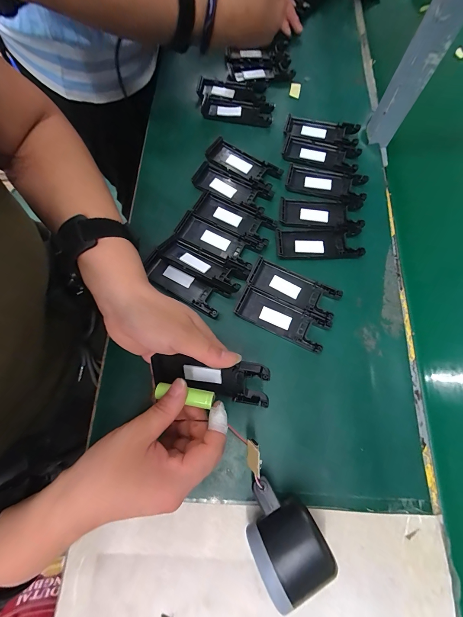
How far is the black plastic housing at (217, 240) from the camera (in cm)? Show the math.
Opposite edges: (177, 225), (251, 267)
True span ~ 10.3 cm
Apparent span = sqrt((251 - 177)**2 + (267 - 225)**2) = 85 px
Focal length ~ 270 px
Distance from the camera = focal length * true span / apparent span = 270 * 10.3 / 85 = 32.7 cm
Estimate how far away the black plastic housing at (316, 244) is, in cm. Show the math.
Opposite edges: (277, 248), (364, 248)
True span ~ 10.7 cm
Apparent span = 364 - 277 = 87 px
Distance from the camera = focal length * true span / apparent span = 270 * 10.7 / 87 = 33.2 cm
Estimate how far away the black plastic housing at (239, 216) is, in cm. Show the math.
Opposite edges: (194, 205), (267, 242)
True span ~ 10.4 cm
Apparent span = sqrt((267 - 194)**2 + (242 - 205)**2) = 82 px
Distance from the camera = focal length * true span / apparent span = 270 * 10.4 / 82 = 34.2 cm
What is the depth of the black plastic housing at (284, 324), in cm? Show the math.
Opposite edges: (237, 304), (322, 349)
True span ~ 10.8 cm
Apparent span = sqrt((322 - 237)**2 + (349 - 304)**2) = 96 px
Distance from the camera = focal length * true span / apparent span = 270 * 10.8 / 96 = 30.4 cm
